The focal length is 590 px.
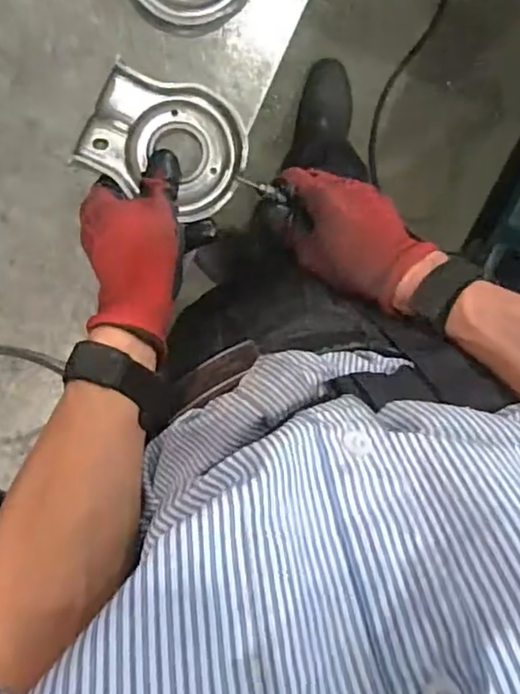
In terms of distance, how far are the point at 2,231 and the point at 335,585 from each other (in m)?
0.387

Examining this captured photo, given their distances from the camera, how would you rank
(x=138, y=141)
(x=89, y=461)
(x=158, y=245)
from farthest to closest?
(x=138, y=141), (x=158, y=245), (x=89, y=461)

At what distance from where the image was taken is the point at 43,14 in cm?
41.4

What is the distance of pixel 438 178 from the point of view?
1225mm

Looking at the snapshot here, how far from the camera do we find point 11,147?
0.451 m

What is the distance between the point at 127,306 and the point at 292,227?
0.164 m

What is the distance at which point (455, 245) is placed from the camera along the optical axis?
50.30 inches

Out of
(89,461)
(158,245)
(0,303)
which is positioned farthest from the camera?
(0,303)

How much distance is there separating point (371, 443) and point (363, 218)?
8.54 inches

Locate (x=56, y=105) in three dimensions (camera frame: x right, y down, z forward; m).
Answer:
(-0.163, -0.194, 0.437)

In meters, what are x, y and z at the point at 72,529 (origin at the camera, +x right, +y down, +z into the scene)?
(-0.092, 0.085, 0.299)

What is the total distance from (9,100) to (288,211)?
0.242 metres

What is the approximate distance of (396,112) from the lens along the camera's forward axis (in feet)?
3.871

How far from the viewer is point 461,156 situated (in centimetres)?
119.7

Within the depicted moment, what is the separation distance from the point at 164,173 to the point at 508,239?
2.902 ft

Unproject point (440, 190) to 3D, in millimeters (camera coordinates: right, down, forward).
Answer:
(380, -341, 1234)

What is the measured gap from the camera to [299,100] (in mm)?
1141

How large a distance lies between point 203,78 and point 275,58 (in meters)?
0.058

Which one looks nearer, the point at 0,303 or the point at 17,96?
the point at 17,96

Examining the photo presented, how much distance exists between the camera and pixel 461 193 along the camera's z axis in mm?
1224

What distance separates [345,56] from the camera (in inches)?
43.50

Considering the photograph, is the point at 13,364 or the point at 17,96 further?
the point at 13,364
